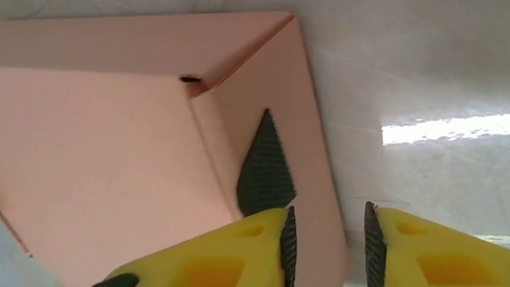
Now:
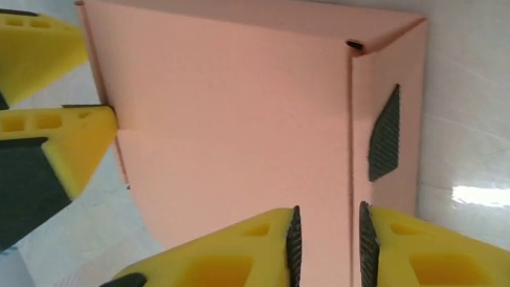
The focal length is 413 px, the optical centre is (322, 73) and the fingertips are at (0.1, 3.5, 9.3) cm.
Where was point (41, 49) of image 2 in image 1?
out of view
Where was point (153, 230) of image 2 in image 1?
[69, 284]
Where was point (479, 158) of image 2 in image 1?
[414, 167]
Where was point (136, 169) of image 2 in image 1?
[30, 238]
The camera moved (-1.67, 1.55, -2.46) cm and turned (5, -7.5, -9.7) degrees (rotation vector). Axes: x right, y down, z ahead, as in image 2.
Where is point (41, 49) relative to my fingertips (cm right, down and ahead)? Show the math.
Same point in image 1: out of view, so can't triangulate
Estimated depth: about 23.8 cm
Right of the camera: about -16.4 cm
Down from the camera: about -1.4 cm
From the fingertips = (right, down, depth) - fingertips = (-16.4, -1.4, 23.8) - (0.1, 3.5, 9.3) = (-16.5, -4.9, 14.5) cm
Between the fingers? no
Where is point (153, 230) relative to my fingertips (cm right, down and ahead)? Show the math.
Same point in image 1: (69, 284)
Lens distortion: small
With the camera's turn undone = (69, 284) rotated by (-5, 7.5, 9.7) degrees = (96, 273)
Parallax in x = 96 - 153 = -57 px
Pixels from centre = 96 - 322 = -226 px
Depth = (focal length * move right - pixels from centre * move ahead) / parallax = (413 * (-1.67) - (-226) * (-2.46)) / (-57) = (-689.71 - 555.96) / (-57) = -1245.67 / (-57) = 21.9 cm
Right of the camera: about -9.1 cm
Down from the camera: about 8.4 cm
From the fingertips = (right, down, depth) - fingertips = (-9.1, 8.4, 21.9) - (0.1, 3.5, 9.3) = (-9.2, 4.9, 12.6) cm
Between the fingers? no
